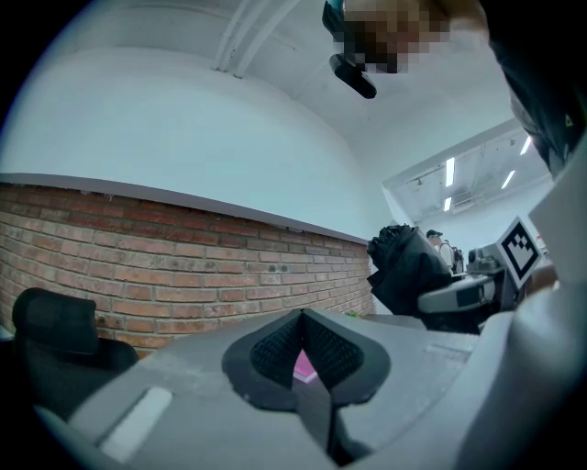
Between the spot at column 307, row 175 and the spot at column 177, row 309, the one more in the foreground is the spot at column 177, row 309.
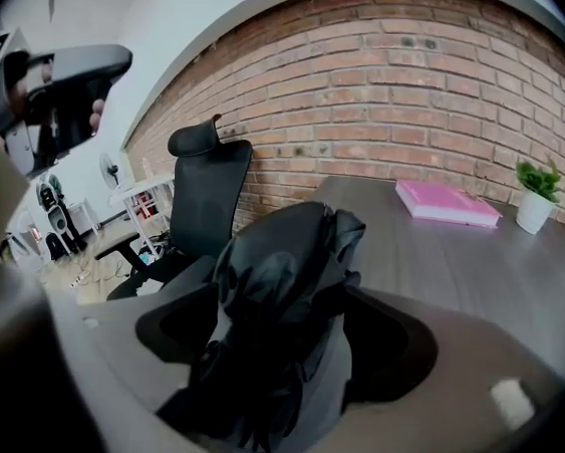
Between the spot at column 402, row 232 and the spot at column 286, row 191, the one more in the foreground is the spot at column 402, row 232.
